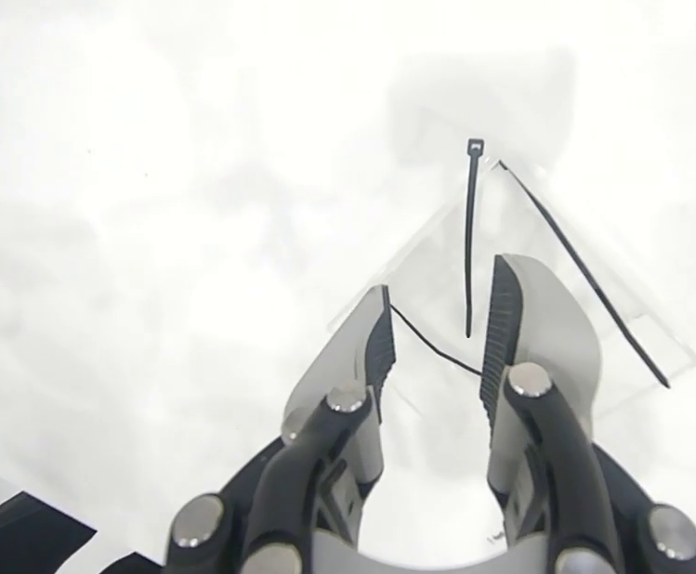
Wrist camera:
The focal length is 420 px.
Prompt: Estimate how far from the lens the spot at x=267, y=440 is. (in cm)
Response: 26.4

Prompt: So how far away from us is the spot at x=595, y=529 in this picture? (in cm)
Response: 5.5

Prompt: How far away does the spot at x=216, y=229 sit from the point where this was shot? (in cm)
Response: 22.1

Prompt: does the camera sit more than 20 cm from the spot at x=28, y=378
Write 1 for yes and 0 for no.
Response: 1

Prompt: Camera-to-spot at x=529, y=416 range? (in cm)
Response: 7.4

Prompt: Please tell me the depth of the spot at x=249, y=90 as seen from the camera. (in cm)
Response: 18.7

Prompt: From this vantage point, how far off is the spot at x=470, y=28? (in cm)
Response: 14.0

